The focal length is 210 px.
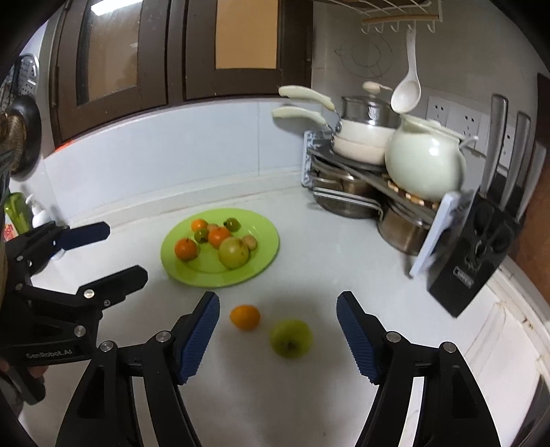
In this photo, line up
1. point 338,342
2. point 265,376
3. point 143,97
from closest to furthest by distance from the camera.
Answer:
point 265,376 < point 338,342 < point 143,97

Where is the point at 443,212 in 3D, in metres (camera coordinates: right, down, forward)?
(0.232, -0.033, 0.228)

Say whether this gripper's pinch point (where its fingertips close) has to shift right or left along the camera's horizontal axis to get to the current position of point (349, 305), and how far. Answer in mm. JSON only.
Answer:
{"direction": "right", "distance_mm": 34}

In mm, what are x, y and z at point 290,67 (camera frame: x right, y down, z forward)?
(35, -474, 454)

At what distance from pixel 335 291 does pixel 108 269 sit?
430mm

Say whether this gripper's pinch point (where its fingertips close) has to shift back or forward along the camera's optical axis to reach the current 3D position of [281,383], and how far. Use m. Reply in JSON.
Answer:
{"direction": "forward", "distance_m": 0.071}

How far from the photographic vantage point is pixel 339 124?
1.359 ft

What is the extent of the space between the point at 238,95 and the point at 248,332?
540 mm

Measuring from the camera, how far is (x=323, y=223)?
18.08 inches

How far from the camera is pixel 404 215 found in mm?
344

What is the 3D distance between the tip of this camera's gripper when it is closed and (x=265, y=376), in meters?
0.15

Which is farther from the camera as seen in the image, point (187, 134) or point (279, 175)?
point (279, 175)

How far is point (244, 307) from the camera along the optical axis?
25.4 centimetres

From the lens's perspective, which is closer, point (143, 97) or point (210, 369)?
point (210, 369)

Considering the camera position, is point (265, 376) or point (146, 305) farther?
point (146, 305)

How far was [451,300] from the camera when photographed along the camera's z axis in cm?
25.2

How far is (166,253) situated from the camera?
1.122 ft

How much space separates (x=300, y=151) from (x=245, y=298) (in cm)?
43.4

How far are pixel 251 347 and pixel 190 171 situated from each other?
1.378 ft

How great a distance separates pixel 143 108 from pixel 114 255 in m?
0.36

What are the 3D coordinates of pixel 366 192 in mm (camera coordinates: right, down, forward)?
(194, -95, 428)

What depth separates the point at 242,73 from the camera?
1.395 feet

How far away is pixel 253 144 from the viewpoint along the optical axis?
49.7 centimetres

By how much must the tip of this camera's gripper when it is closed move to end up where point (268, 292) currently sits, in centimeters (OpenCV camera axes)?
(-1.6, 4.8, 18.1)

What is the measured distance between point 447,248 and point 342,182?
281 millimetres

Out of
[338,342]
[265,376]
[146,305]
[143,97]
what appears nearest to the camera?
[265,376]

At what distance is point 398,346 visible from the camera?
0.07 meters
